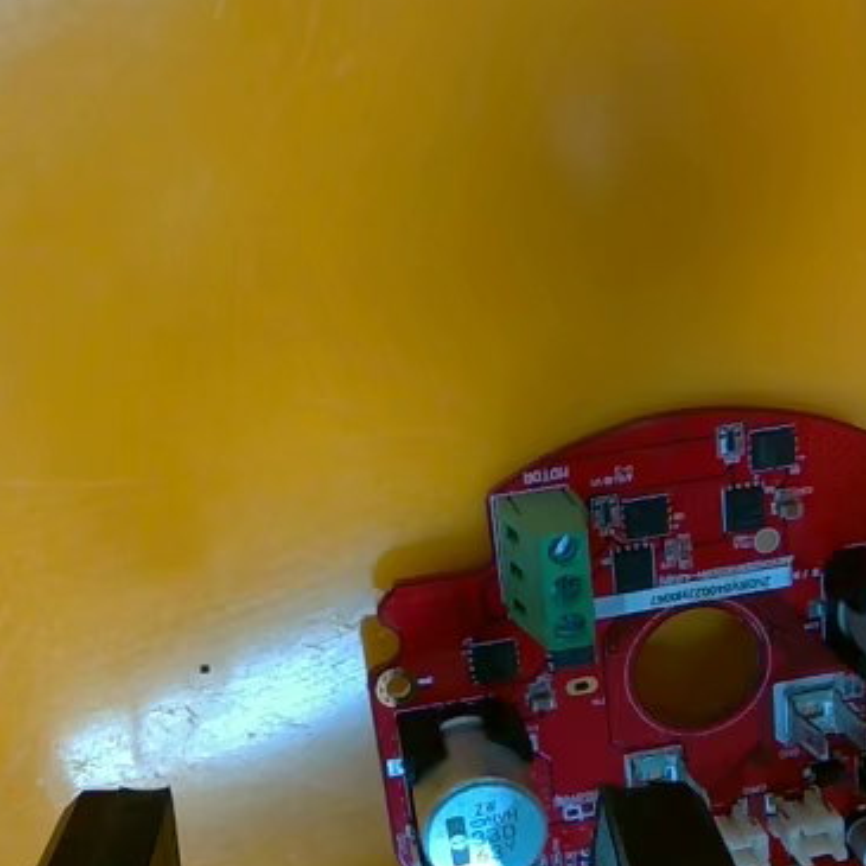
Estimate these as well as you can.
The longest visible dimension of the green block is 0.8 inches.
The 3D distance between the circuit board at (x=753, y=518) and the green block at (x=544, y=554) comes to 1.4 inches.
